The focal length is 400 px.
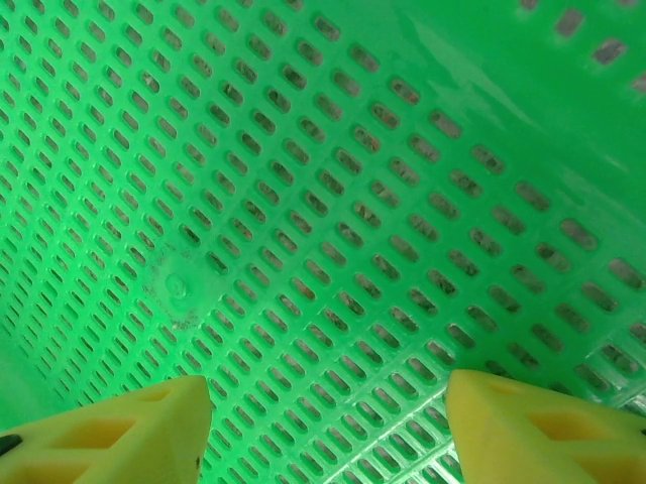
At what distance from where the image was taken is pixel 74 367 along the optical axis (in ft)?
0.48

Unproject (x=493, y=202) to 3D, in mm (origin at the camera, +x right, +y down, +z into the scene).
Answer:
(35, -8, 81)

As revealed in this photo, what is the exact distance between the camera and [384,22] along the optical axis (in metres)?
0.08

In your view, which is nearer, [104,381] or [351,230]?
[351,230]

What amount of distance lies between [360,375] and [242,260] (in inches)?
1.73

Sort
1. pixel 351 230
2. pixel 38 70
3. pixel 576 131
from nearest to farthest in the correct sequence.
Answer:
pixel 576 131 → pixel 351 230 → pixel 38 70

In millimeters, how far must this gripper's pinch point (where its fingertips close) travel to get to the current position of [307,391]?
18

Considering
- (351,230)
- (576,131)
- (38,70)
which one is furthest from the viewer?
(38,70)

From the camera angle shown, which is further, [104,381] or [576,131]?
[104,381]

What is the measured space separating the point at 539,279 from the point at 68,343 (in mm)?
157

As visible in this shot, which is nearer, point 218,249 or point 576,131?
point 576,131

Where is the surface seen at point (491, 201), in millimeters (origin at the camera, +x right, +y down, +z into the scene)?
(34, -9, 81)

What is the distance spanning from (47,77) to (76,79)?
0.51 inches

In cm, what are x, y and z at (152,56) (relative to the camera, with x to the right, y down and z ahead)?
(-4.7, -5.1, 10.7)

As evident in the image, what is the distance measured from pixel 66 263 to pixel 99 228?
2.3cm

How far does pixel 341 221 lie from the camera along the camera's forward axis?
0.10 metres

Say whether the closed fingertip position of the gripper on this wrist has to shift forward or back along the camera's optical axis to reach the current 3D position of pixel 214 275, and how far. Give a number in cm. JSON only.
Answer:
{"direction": "forward", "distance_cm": 2.0}

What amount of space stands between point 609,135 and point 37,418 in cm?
20.8

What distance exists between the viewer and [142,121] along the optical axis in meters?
0.11

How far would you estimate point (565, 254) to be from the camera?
0.256ft

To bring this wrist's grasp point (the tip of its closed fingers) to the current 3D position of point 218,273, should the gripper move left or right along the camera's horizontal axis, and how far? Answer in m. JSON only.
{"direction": "left", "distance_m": 0.031}

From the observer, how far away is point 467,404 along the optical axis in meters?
0.08

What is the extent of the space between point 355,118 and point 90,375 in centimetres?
13.4

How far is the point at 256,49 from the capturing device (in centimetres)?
9.5

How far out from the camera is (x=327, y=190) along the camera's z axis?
3.75 inches

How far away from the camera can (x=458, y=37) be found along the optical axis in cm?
7.6

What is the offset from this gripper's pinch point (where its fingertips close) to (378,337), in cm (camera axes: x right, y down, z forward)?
(1.2, -1.2, 0.5)
